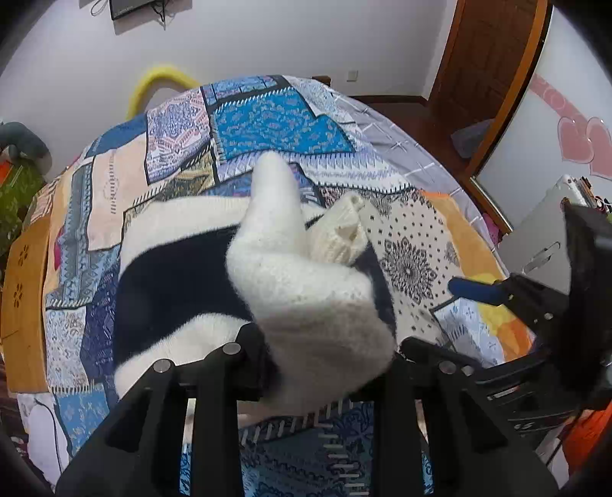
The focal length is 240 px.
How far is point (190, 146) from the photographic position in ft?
1.428

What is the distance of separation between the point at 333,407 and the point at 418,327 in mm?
131

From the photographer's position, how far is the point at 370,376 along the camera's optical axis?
0.229ft

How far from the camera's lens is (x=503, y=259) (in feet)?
2.583

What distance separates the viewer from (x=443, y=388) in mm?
54

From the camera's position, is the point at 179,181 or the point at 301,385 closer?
the point at 301,385

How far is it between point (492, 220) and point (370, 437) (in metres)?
1.363

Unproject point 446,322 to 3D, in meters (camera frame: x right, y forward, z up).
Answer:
(0.201, 0.282, -0.109)

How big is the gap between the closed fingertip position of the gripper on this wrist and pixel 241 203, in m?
0.121

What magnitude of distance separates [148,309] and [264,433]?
128 millimetres

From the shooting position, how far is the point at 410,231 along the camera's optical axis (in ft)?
1.133

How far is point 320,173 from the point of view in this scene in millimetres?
361

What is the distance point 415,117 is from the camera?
1600mm

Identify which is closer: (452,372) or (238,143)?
(452,372)

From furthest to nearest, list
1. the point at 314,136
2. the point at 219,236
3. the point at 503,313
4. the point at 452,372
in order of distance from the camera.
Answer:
the point at 314,136 → the point at 503,313 → the point at 219,236 → the point at 452,372

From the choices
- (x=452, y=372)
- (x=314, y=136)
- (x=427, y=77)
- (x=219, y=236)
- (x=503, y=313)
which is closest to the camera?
(x=452, y=372)

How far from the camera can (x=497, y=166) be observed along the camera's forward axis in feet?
2.934

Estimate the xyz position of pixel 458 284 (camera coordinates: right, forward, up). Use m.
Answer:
(0.134, 0.175, -0.033)

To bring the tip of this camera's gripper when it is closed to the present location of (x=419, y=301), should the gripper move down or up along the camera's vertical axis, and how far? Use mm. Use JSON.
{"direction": "down", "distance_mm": 39}

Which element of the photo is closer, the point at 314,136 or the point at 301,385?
the point at 301,385

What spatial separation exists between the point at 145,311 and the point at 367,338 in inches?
5.89

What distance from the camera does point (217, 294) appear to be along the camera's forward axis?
14.1 cm

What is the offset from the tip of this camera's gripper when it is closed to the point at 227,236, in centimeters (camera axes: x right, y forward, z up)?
(-6.2, 4.7, 4.3)

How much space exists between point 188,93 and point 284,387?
689mm

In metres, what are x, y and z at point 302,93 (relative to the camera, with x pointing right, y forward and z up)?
(-0.011, 0.501, 0.385)

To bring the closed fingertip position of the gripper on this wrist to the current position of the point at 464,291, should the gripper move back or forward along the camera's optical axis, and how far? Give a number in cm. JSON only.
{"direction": "forward", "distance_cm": 4.1}

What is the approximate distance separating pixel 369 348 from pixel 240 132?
459mm
